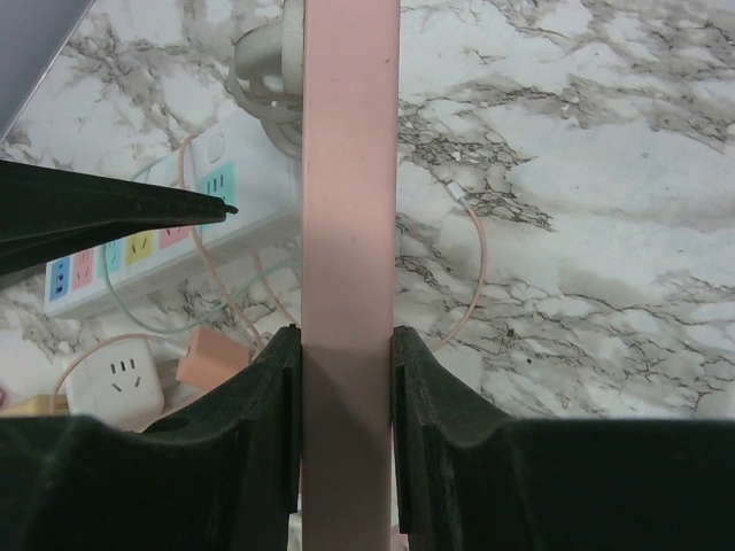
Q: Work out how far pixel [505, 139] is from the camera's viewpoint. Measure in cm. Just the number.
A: 34.2
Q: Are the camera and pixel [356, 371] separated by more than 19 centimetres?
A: No.
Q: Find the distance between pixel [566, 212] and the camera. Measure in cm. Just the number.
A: 31.9
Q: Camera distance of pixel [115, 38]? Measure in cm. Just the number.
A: 48.0
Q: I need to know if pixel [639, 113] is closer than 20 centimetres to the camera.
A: No.
